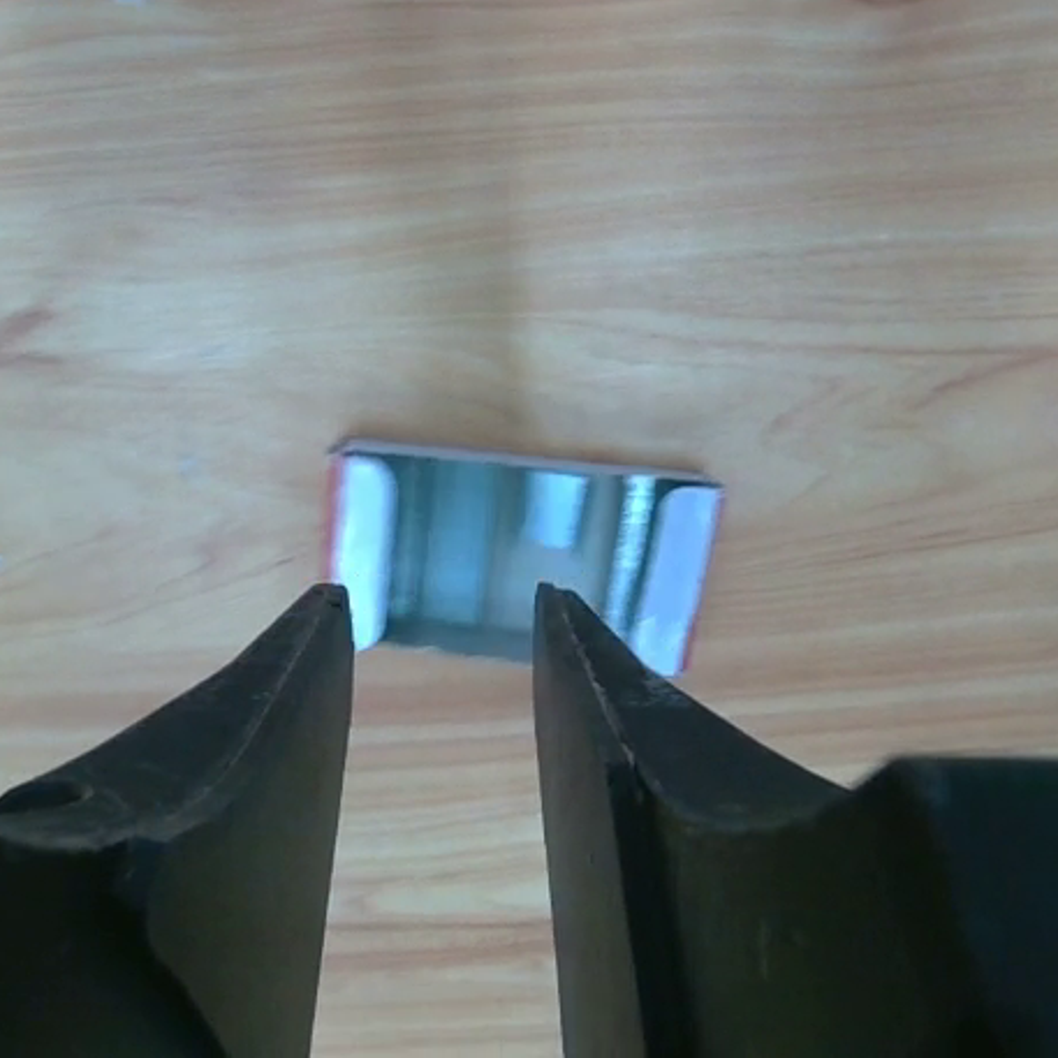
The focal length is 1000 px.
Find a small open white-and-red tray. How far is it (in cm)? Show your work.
Location: (522, 549)
Edges: (330, 541), (702, 576)
Size in the image = sqrt((702 - 330)**2 + (576 - 541)**2) = 374 px
Physical size ~ 6.9 cm
Distance = focal length * physical size / size in the image = 1000 * 6.9 / 374 = 18.4 cm
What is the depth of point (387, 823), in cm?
21.1
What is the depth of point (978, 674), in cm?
19.7
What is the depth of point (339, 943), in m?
0.222
